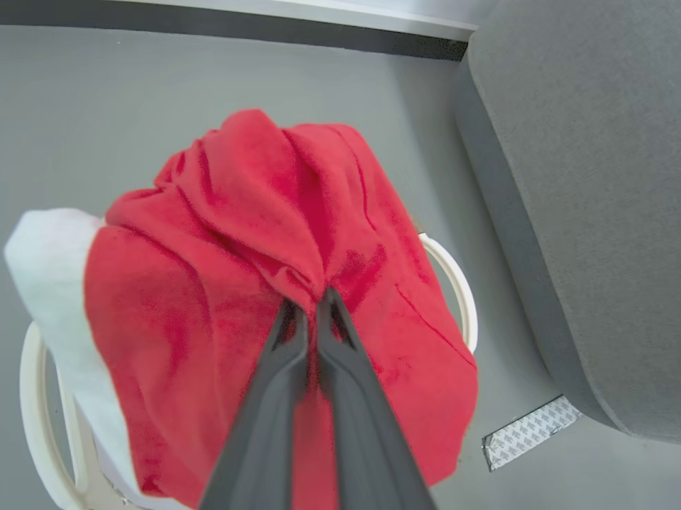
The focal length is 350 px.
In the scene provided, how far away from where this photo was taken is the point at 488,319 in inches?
20.34

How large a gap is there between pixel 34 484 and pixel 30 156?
0.322 meters

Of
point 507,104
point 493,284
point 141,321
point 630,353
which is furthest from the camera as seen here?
point 493,284

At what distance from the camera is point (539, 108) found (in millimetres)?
422

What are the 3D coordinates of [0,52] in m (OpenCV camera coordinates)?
(-0.388, -0.236, 0.349)

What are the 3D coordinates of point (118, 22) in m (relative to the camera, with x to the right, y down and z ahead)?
(-0.281, -0.297, 0.412)

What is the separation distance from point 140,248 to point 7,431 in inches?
12.58

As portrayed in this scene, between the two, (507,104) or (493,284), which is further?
(493,284)

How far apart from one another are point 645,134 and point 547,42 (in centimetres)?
15.2

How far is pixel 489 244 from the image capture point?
563mm

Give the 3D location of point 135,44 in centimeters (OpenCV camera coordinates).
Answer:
(-26.3, -27.2, 42.2)

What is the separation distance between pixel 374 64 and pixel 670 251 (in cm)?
47.3

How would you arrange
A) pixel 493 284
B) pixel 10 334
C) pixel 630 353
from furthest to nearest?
pixel 493 284
pixel 630 353
pixel 10 334

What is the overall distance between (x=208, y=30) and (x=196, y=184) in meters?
0.487

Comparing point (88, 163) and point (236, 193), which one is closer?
point (236, 193)

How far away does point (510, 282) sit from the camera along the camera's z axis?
1.822 ft

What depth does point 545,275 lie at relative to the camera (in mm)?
447

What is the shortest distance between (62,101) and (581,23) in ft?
1.857

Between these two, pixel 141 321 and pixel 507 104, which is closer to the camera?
pixel 141 321

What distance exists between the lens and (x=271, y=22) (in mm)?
488

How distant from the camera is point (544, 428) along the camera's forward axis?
0.498m

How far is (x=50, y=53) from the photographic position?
1.221 ft

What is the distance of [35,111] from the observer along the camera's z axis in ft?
1.134
